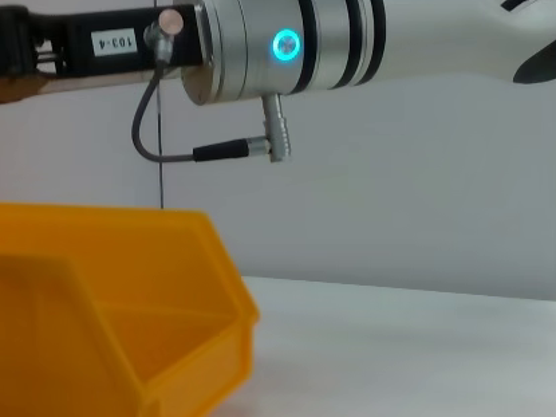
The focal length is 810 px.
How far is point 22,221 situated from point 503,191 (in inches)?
17.72

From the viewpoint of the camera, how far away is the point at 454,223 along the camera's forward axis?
0.79 m

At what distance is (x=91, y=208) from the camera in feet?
1.67

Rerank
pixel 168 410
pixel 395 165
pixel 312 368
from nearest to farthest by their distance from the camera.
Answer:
pixel 168 410
pixel 312 368
pixel 395 165

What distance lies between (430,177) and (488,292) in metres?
0.12

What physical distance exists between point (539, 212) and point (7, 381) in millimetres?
532

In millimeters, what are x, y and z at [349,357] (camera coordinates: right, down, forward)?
(51, 108, 596)

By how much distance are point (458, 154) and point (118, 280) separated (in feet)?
1.30

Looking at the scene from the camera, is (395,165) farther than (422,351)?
Yes

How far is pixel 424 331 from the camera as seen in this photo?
654mm

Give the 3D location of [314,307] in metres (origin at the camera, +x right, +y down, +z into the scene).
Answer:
(0.032, 0.088, 0.725)

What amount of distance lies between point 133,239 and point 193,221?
0.04 metres

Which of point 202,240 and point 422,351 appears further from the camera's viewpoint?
point 422,351

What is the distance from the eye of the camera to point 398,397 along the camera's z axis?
0.52m

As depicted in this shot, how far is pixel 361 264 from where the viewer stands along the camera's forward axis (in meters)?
0.82

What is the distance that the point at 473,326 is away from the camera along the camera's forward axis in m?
0.66

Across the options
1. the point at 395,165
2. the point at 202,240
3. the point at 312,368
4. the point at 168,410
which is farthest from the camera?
the point at 395,165

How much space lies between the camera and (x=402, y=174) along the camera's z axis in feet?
2.62

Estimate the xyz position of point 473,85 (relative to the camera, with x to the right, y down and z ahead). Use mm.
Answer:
(182, -115, 766)

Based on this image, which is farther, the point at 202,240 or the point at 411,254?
the point at 411,254

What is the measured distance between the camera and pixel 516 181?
0.77m

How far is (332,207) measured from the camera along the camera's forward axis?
0.82 metres

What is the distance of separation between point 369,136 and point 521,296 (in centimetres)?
20.9
